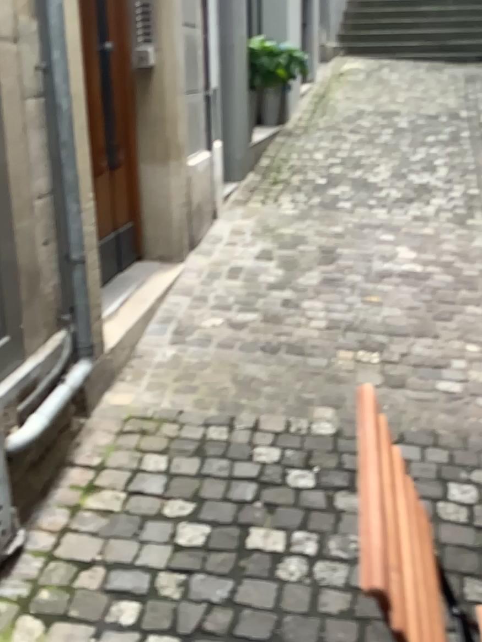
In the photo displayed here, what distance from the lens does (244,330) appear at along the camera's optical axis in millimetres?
3564

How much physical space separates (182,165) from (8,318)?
6.98 feet

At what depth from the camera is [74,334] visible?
108 inches

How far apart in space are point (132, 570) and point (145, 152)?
237cm

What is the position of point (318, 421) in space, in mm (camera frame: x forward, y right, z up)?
(2853, 258, -334)

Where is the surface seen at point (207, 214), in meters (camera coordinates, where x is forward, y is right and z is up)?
(4.57, -0.18, 0.56)

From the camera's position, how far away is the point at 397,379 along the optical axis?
3148 millimetres

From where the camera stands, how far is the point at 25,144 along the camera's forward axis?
2342 millimetres

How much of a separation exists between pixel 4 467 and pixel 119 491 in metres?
0.41

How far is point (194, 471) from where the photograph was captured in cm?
258

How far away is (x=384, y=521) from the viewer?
1.10m

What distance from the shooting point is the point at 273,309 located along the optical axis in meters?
3.77

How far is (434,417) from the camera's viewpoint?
2.90 m

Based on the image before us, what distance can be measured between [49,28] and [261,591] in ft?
5.39

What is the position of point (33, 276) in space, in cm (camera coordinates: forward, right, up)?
(244, -58, 12)

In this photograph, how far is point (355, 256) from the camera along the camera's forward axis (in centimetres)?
445
